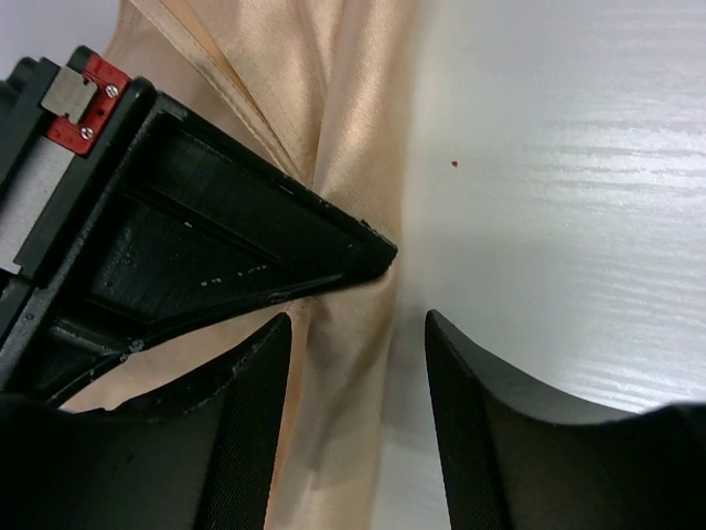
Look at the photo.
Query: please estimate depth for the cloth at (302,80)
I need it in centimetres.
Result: 16.5 cm
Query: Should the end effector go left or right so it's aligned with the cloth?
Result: left
